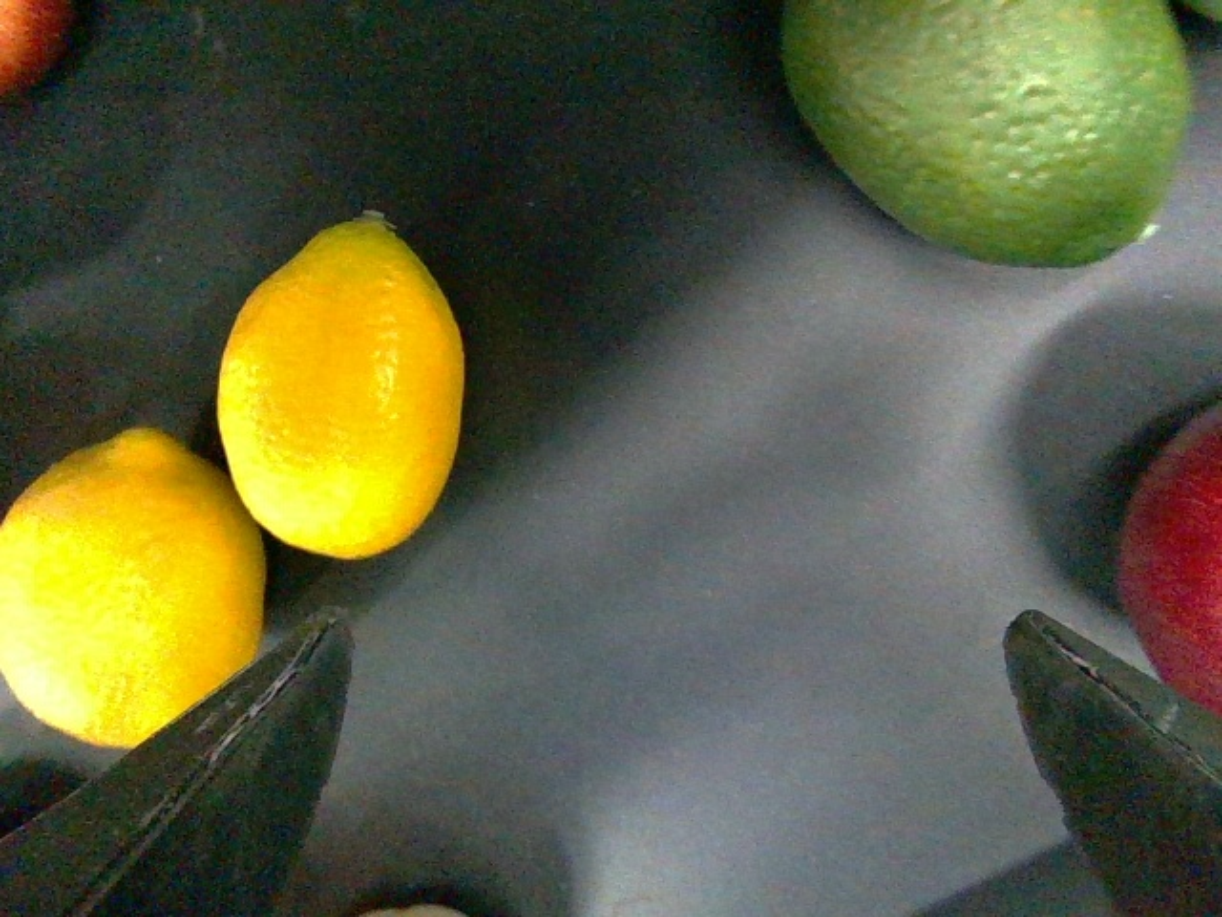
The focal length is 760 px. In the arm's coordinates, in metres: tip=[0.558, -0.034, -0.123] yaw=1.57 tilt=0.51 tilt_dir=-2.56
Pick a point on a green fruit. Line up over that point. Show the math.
Green fruit: at (984, 113)
Where the gripper would land: (756, 513)
Offset right in the picture ≈ 0.043 m
Offset up in the picture ≈ 0.085 m
Picture right, in the arm's axes = (cos(yaw), sin(yaw)) = (cos(1.57), sin(1.57)) = (0.001, 1.000)
Picture up, in the arm's axes = (-sin(yaw), cos(yaw)) = (-1.000, 0.001)
Move = offset right · picture right + offset up · picture up = 0.043 · (0.001, 1.000) + 0.085 · (-1.000, 0.001) = (-0.085, 0.043) m
Target = tip + move = (0.558, -0.034) + (-0.085, 0.043) = (0.473, 0.009) m
Distance to move = √((-0.085)² + 0.043²) = 0.095 m
Lined up already (within 0.02 m)? 0.095 ≥ 0.02, so no
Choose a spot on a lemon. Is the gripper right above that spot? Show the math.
Lemon: at (342, 386)
Where the gripper would land: (756, 513)
Offset right in the picture ≈ -0.085 m
Offset up in the picture ≈ 0.031 m
Picture right, in the arm's axes = (cos(yaw), sin(yaw)) = (cos(1.57), sin(1.57)) = (0.001, 1.000)
Picture up, in the arm's axes = (-sin(yaw), cos(yaw)) = (-1.000, 0.001)
Move = offset right · picture right + offset up · picture up = -0.085 · (0.001, 1.000) + 0.031 · (-1.000, 0.001) = (-0.031, -0.085) m
Target = tip + move = (0.558, -0.034) + (-0.031, -0.085) = (0.527, -0.119) m
Distance to move = √((-0.031)² + (-0.085)²) = 0.090 m
Lined up (within 0.02 m)? 0.090 ≥ 0.02, so no
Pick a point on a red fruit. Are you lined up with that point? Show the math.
Red fruit: at (1179, 554)
Where the gripper would land: (756, 513)
Offset right in the picture ≈ 0.091 m
Offset up in the picture ≈ 0.000 m
Picture right, in the arm's axes = (cos(yaw), sin(yaw)) = (cos(1.57), sin(1.57)) = (0.001, 1.000)
Picture up, in the arm's axes = (-sin(yaw), cos(yaw)) = (-1.000, 0.001)
Move = offset right · picture right + offset up · picture up = 0.091 · (0.001, 1.000) + 0.000 · (-1.000, 0.001) = (0.000, 0.091) m
Target = tip + move = (0.558, -0.034) + (0.000, 0.091) = (0.558, 0.057) m
Distance to move = √(0.000² + 0.091²) = 0.091 m
Lined up (within 0.02 m)? 0.091 ≥ 0.02, so no
